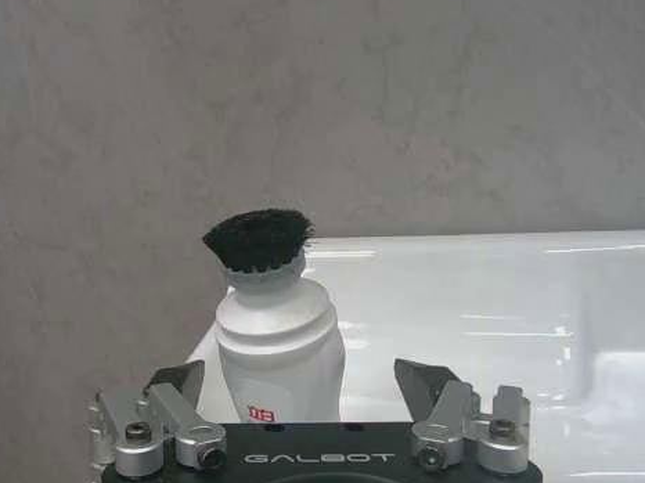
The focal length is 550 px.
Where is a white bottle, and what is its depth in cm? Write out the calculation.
Location: (281, 350)
Edges: (221, 356), (339, 333)
Span in pixels = √((339 − 221)² + (356 − 333)²) = 120 px
Real span ≈ 3.7 cm
Depth = focal length × real span ÷ span in pixels = 550 × 3.7 ÷ 120 = 17.0 cm
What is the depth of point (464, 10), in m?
0.296
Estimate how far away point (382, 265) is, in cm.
33.9
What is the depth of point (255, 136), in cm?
35.3
